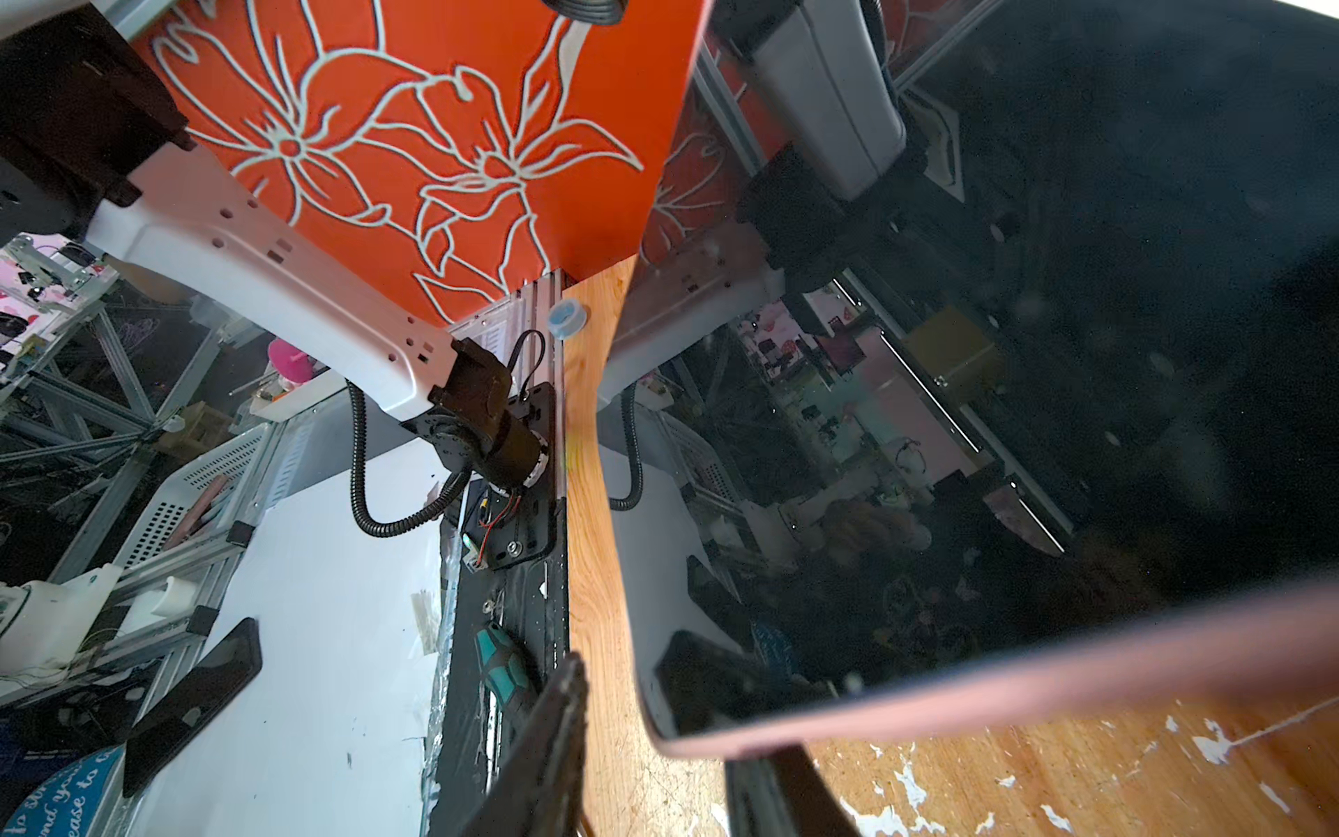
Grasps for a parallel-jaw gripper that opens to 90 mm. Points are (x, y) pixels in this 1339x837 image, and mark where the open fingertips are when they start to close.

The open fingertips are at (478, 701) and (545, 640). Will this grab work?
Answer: Yes

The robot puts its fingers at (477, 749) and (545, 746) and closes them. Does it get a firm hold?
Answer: No

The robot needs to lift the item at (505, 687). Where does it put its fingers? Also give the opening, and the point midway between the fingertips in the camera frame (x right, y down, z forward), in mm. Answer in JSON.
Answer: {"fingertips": [[487, 695], [536, 647]], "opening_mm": 50, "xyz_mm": [-115, 196, 376]}

